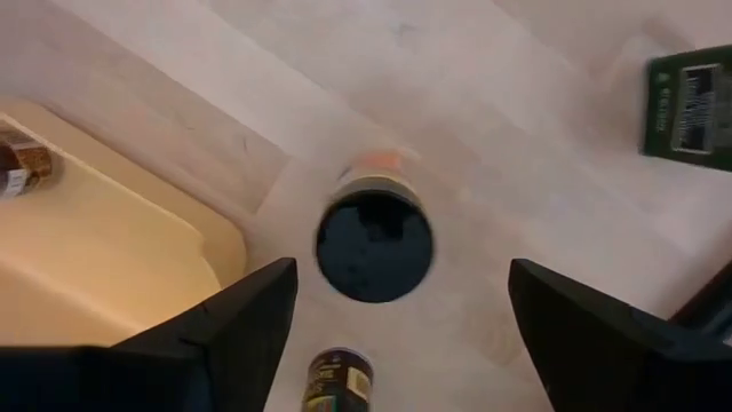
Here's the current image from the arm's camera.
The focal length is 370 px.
The camera sees the black lid at (374, 247) at a depth of 13.4 cm.
The arm's lateral step to align the jaws with the black lid at (374, 247) is 0.8 cm left.
